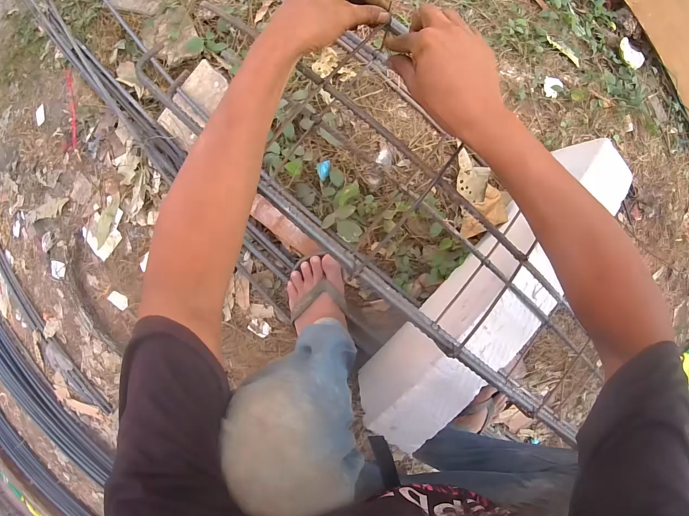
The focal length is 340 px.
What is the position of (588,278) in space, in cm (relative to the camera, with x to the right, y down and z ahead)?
(19.2, 2.1, 21.7)

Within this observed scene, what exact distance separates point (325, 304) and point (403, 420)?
0.237 metres

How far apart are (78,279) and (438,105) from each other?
2.793 feet

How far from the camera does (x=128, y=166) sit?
62.4 cm

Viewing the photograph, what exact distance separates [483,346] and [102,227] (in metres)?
0.787

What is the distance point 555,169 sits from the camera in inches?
9.12

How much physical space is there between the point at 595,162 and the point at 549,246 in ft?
0.993

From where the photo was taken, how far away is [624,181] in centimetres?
41.4

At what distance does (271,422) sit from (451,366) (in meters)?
0.315

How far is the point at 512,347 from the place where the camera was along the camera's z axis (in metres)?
0.445

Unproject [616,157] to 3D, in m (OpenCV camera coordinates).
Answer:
(0.446, -0.153, 0.404)

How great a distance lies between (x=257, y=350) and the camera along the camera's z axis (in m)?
0.671

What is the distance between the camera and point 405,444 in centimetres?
46.4

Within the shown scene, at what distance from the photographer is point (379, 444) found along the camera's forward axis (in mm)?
445

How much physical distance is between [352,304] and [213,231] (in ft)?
1.423

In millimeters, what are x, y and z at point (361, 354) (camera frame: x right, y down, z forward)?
(34, 193, 658)

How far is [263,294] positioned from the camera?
0.646 metres

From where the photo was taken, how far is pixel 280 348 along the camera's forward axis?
0.665m
